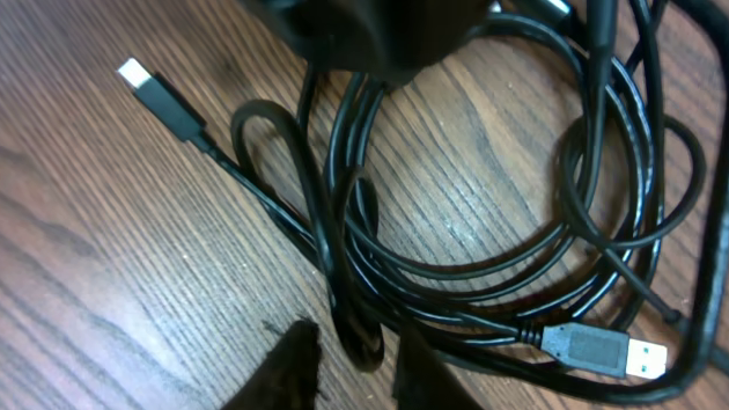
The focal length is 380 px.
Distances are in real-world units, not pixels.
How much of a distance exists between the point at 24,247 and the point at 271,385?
158 millimetres

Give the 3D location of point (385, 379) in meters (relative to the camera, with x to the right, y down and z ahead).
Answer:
(0.009, 0.070, 0.151)

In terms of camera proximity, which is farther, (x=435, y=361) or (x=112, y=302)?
(x=112, y=302)

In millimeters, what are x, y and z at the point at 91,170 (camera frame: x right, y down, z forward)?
(-114, -14, 154)

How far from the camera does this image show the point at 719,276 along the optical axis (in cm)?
14.8

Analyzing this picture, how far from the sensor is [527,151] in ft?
0.49

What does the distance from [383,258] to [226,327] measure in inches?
2.79

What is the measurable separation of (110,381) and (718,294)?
9.75 inches

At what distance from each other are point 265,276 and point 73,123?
0.10 meters

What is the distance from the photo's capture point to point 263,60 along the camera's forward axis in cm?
15.2

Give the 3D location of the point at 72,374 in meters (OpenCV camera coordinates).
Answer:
(-0.122, 0.071, 0.154)

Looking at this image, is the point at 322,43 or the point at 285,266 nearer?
the point at 322,43

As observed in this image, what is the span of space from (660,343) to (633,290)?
0.080ft

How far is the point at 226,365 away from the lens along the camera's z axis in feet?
0.50

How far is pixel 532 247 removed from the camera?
0.479 feet

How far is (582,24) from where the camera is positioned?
141 millimetres

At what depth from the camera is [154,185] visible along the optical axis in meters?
0.15

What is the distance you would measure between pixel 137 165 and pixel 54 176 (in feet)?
0.12

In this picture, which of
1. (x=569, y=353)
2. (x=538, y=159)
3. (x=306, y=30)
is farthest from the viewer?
(x=538, y=159)

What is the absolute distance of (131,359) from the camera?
0.504ft

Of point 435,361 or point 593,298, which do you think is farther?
point 593,298

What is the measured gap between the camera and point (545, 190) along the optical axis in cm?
14.9

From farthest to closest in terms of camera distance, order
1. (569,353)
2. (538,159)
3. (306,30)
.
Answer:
(538,159) → (569,353) → (306,30)
